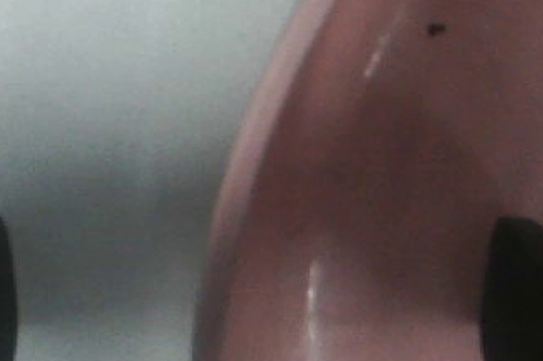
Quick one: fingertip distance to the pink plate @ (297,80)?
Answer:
1.2 in
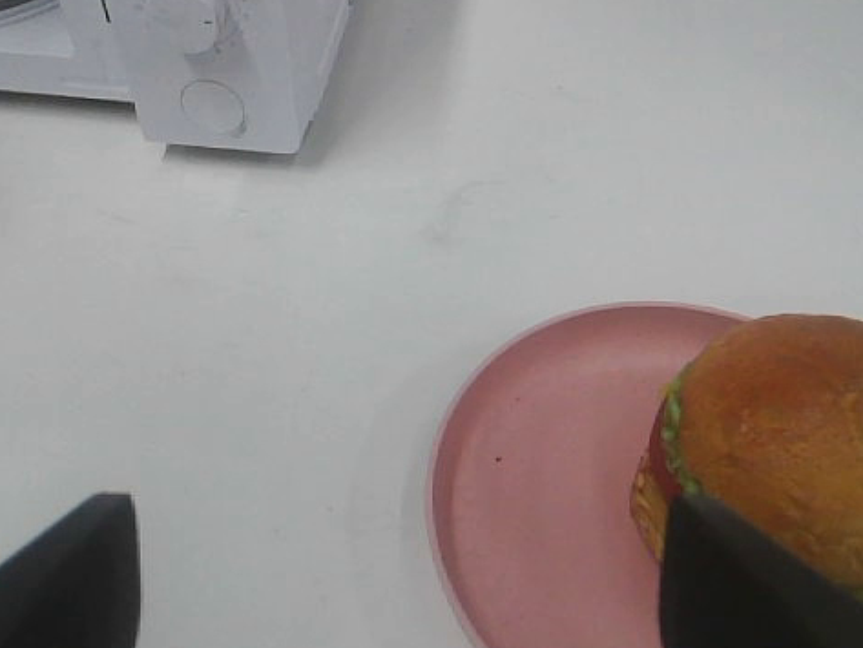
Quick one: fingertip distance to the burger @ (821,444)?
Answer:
8.4 in
